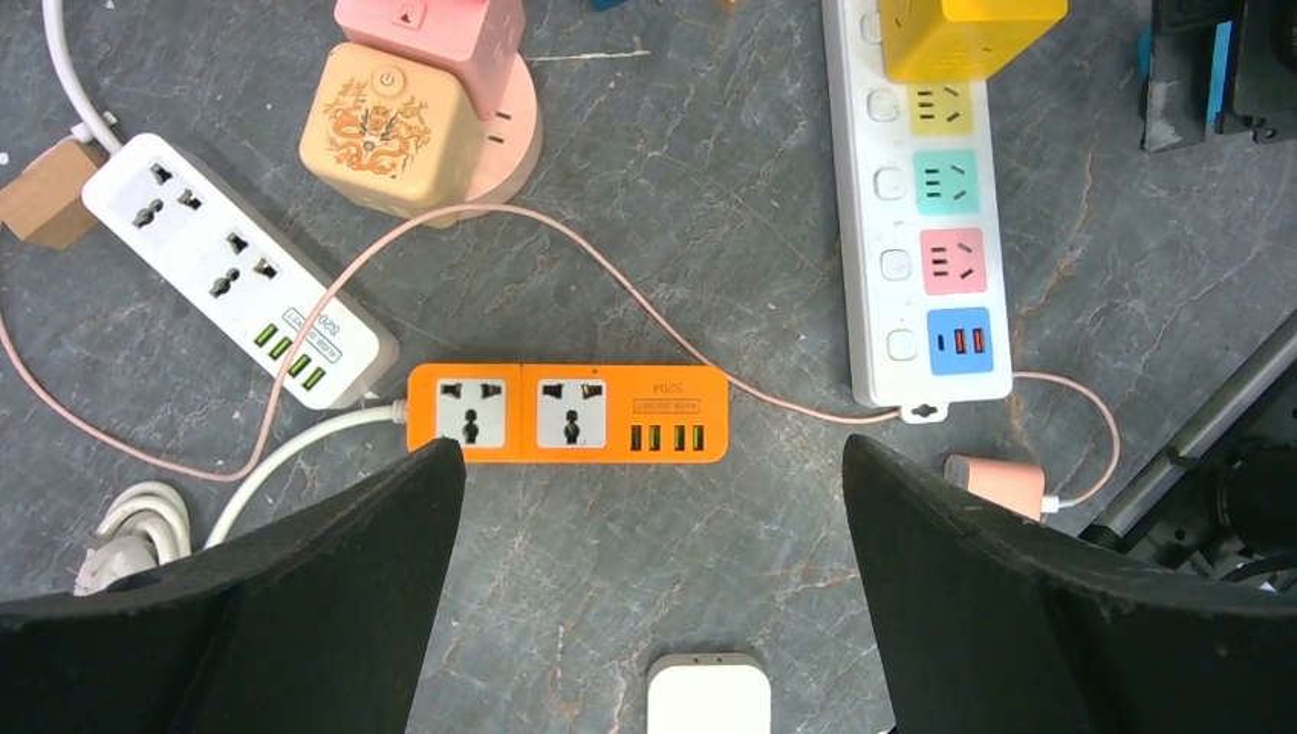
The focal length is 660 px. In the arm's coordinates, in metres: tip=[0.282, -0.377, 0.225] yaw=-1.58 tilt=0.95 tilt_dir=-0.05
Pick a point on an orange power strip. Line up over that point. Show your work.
Orange power strip: pixel (566, 413)
Going straight down, the gripper lands at: (634, 432)
Gap right in the image ≈ -0.033 m
Gap up in the image ≈ 0.010 m
Image right, in the arm's axes = (cos(yaw), sin(yaw)) = (cos(-1.58), sin(-1.58)) = (-0.009, -1.000)
Image up, in the arm's axes = (-sin(yaw), cos(yaw)) = (1.000, -0.009)
Move = gap right · image right + gap up · image up = -0.033 · (-0.009, -1.000) + 0.010 · (1.000, -0.009) = (0.010, 0.033) m
Target = tip + move = (0.282, -0.377) + (0.010, 0.033) = (0.292, -0.344) m
Length of the move = √(0.010² + 0.033²) = 0.034 m
Lined up before the move (within 0.02 m)? 0.034 ≥ 0.02, so no
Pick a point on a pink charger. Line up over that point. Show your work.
Pink charger: pixel (1002, 482)
Going straight down, the gripper lands at: (634, 432)
Gap right in the image ≈ 0.194 m
Gap up in the image ≈ -0.027 m
Image right, in the arm's axes = (cos(yaw), sin(yaw)) = (cos(-1.58), sin(-1.58)) = (-0.009, -1.000)
Image up, in the arm's axes = (-sin(yaw), cos(yaw)) = (1.000, -0.009)
Move = gap right · image right + gap up · image up = 0.194 · (-0.009, -1.000) + (-0.027) · (1.000, -0.009) = (-0.029, -0.194) m
Target = tip + move = (0.282, -0.377) + (-0.029, -0.194) = (0.253, -0.571) m
Length of the move = √((-0.029)² + (-0.194)²) = 0.196 m
Lined up before the move (within 0.02 m)? 0.196 ≥ 0.02, so no
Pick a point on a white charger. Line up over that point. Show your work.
White charger: pixel (707, 696)
Going straight down, the gripper lands at: (634, 432)
Gap right in the image ≈ 0.038 m
Gap up in the image ≈ -0.138 m
Image right, in the arm's axes = (cos(yaw), sin(yaw)) = (cos(-1.58), sin(-1.58)) = (-0.009, -1.000)
Image up, in the arm's axes = (-sin(yaw), cos(yaw)) = (1.000, -0.009)
Move = gap right · image right + gap up · image up = 0.038 · (-0.009, -1.000) + (-0.138) · (1.000, -0.009) = (-0.138, -0.037) m
Target = tip + move = (0.282, -0.377) + (-0.138, -0.037) = (0.144, -0.414) m
Length of the move = √((-0.138)² + (-0.037)²) = 0.143 m
Lined up before the move (within 0.02 m)? 0.143 ≥ 0.02, so no
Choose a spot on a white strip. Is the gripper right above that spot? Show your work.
White strip: pixel (230, 268)
Going straight down, the gripper lands at: (634, 432)
Gap right in the image ≈ -0.197 m
Gap up in the image ≈ 0.080 m
Image right, in the arm's axes = (cos(yaw), sin(yaw)) = (cos(-1.58), sin(-1.58)) = (-0.009, -1.000)
Image up, in the arm's axes = (-sin(yaw), cos(yaw)) = (1.000, -0.009)
Move = gap right · image right + gap up · image up = -0.197 · (-0.009, -1.000) + 0.080 · (1.000, -0.009) = (0.082, 0.196) m
Target = tip + move = (0.282, -0.377) + (0.082, 0.196) = (0.364, -0.181) m
Length of the move = √(0.082² + 0.196²) = 0.212 m
Lined up (within 0.02 m)? 0.212 ≥ 0.02, so no
